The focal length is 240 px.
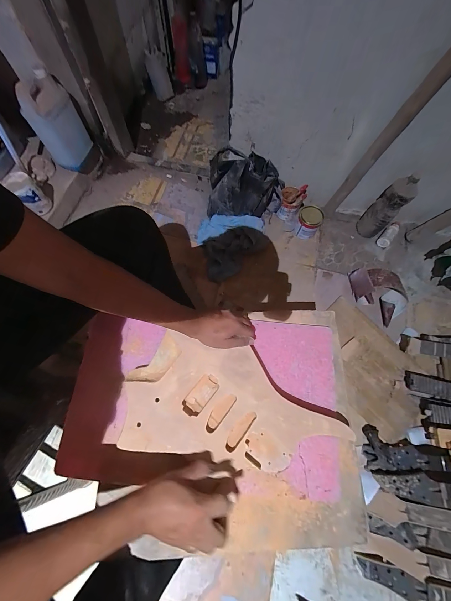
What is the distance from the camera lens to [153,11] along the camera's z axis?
1139mm

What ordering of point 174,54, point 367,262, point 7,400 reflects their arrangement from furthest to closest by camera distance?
point 174,54
point 367,262
point 7,400

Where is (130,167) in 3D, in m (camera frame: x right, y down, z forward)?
(-0.495, -0.699, 1.265)

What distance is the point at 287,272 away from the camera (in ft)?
3.535

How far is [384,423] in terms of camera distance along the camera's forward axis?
2.843 feet

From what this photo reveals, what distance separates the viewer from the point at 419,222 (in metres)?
1.083

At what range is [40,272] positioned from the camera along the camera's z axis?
0.290 meters

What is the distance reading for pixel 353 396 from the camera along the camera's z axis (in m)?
0.879

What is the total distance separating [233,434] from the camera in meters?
0.459

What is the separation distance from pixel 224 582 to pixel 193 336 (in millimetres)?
795

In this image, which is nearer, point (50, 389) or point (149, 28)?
point (50, 389)

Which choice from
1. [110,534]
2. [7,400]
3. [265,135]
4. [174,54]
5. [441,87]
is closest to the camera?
[110,534]

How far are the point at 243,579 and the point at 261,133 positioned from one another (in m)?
1.505

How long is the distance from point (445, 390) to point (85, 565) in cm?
109.9

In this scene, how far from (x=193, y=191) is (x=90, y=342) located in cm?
94.5

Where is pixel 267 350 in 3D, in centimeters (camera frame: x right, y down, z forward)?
(9.4, 11.2, 53.9)

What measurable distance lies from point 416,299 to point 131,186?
1450 mm

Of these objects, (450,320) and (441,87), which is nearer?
(441,87)

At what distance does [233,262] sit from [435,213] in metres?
0.890

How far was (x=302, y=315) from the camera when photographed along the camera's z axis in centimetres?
58.0

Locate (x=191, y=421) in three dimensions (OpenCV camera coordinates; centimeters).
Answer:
(-6.4, 22.5, 44.9)

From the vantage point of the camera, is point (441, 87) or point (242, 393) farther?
point (441, 87)

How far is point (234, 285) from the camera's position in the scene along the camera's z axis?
1.036 metres
